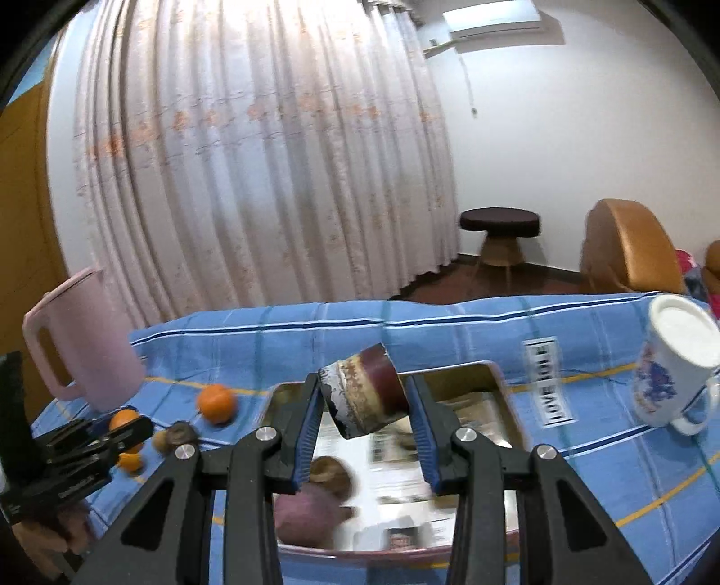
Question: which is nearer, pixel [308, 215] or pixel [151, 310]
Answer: Comparing pixel [308, 215] with pixel [151, 310], the nearer to the camera is pixel [151, 310].

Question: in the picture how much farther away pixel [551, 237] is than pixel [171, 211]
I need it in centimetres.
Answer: The extra depth of pixel [551, 237] over pixel [171, 211] is 106.9 cm.

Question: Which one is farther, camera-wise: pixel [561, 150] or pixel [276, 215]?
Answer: Seen from the camera, of pixel [561, 150] and pixel [276, 215] the further one is pixel [561, 150].

